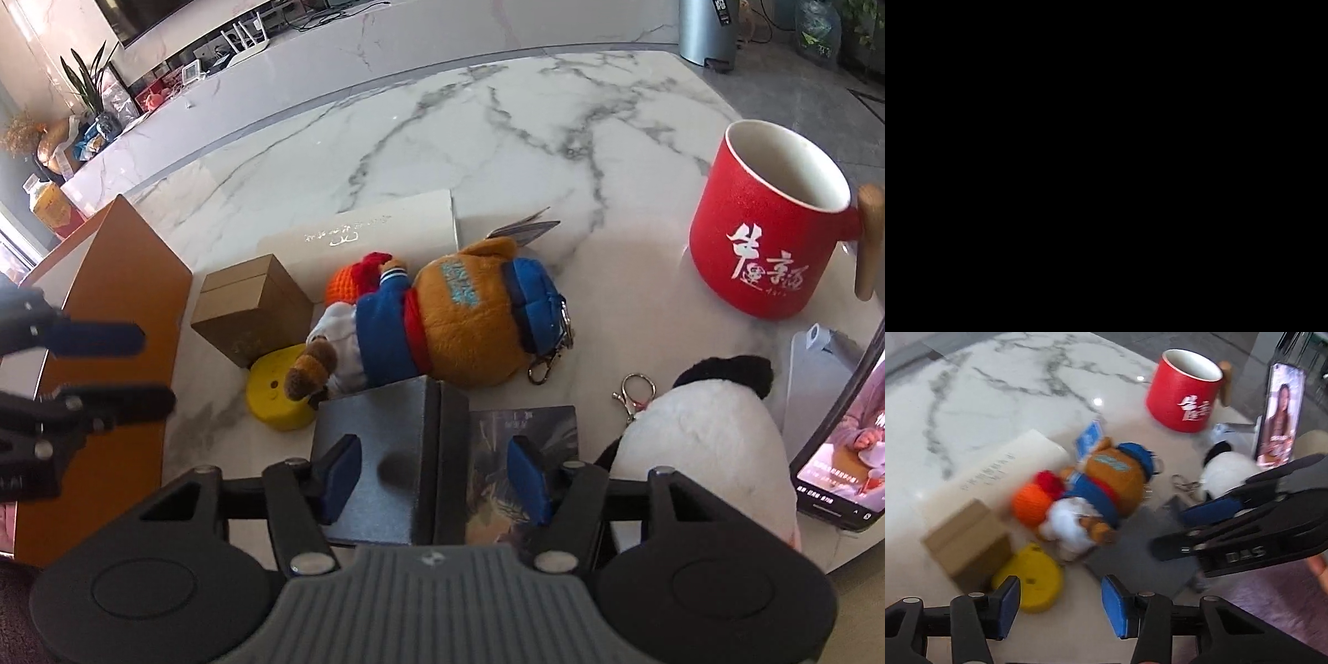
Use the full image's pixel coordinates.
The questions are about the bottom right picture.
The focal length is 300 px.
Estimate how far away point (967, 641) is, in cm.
7.1
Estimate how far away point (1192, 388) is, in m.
0.31
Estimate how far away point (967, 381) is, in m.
0.43
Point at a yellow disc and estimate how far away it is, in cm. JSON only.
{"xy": [1031, 579], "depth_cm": 24.2}
